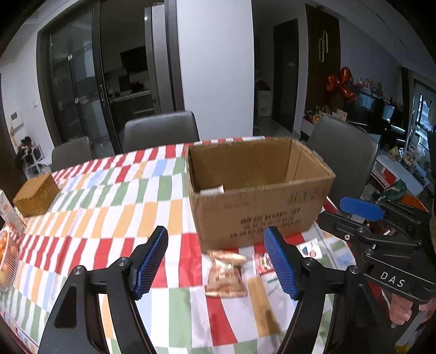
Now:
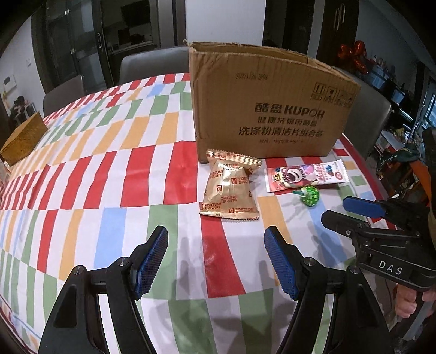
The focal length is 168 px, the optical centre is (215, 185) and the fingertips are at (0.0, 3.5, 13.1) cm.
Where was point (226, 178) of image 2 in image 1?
[221, 273]
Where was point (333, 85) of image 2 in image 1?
[306, 189]
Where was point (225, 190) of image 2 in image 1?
[221, 280]
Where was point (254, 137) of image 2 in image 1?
[242, 237]
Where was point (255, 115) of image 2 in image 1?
[241, 225]
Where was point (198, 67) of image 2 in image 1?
[196, 205]
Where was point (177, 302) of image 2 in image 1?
[193, 349]
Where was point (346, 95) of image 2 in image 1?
[319, 189]
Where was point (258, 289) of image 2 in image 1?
[247, 339]
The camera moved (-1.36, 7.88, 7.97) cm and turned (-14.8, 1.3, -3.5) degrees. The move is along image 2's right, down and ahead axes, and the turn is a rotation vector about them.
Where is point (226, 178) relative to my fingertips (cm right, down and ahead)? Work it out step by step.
In image 1: (221, 273)
Lens distortion: too large to triangulate
Depth by eye ≈ 17.8 cm
Right of the camera = (x - centre x) × depth / focal length = (226 - 215) × 17.8 / 168 = 1.2 cm
Down from the camera = (y - centre y) × depth / focal length = (178 - 185) × 17.8 / 168 = -0.7 cm
From the fingertips = (right, down, depth) - fingertips = (1.2, -0.7, 17.8) - (0.0, 3.5, 13.1) = (1.2, -4.2, 4.7) cm
Is that point where the fingertips would close? no
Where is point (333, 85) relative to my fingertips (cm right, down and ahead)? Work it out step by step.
In image 1: (306, 189)
Lens distortion: too large to triangulate
Depth by eye ≈ 13.8 cm
Right of the camera ≈ 14.2 cm
Down from the camera ≈ -12.1 cm
From the fingertips = (right, down, depth) - fingertips = (14.2, -12.1, 13.8) - (0.0, 3.5, 13.1) = (14.2, -15.6, 0.7) cm
Is that point where the fingertips would close? no
